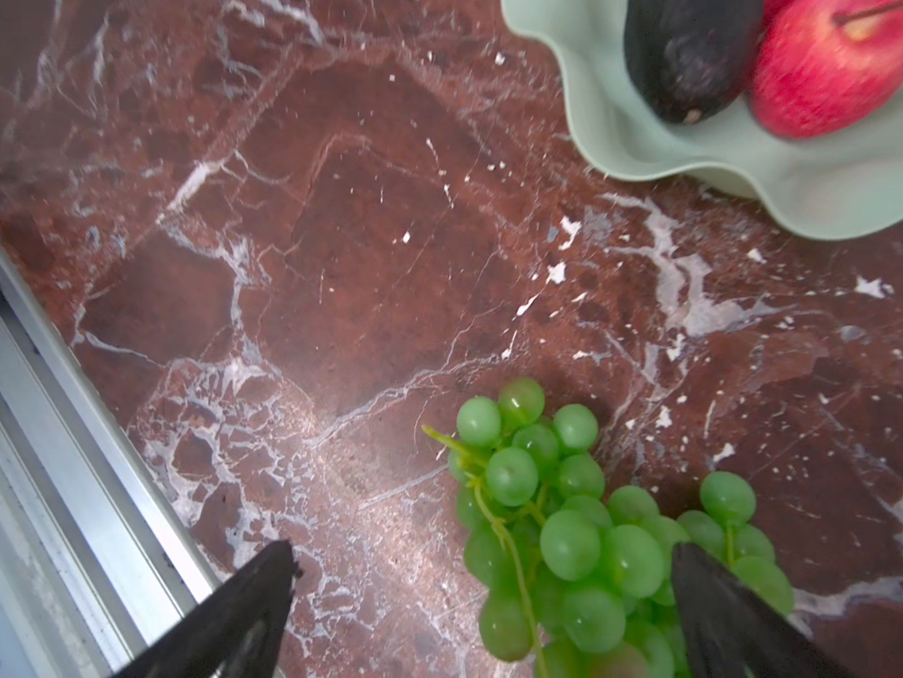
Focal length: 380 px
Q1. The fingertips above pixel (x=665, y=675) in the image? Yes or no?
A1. yes

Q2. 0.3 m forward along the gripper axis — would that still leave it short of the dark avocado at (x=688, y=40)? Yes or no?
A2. no

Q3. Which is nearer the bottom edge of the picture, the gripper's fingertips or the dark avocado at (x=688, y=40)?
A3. the gripper's fingertips

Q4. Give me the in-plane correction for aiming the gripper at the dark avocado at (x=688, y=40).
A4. right by 0.091 m, up by 0.120 m

